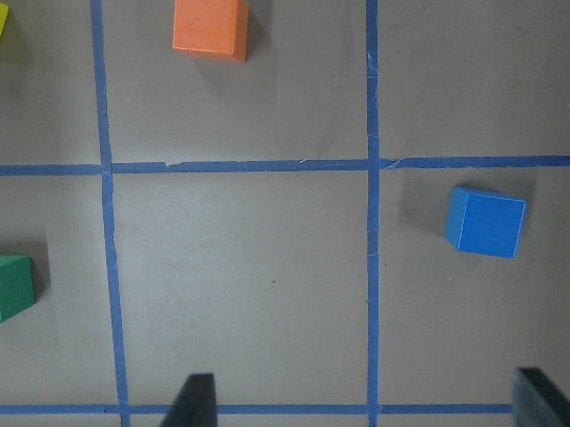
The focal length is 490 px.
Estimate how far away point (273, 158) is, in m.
0.443
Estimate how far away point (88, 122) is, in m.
0.443
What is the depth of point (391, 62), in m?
0.428
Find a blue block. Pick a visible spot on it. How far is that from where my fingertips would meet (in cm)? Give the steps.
Where the fingertips would meet: at (360, 381), depth ≈ 16.0 cm
Blue block: at (485, 220), depth ≈ 39.4 cm
Forward = object depth - fingertip depth = 39.4 - 16.0 = 23.4 cm
Right of the fingertips ≈ 11.7 cm
Down from the fingertips ≈ -4.5 cm
Straight-line distance = √(forward² + right² + down²) = √(23.4² + 11.7² + (-4.5)²) = 26.5 cm
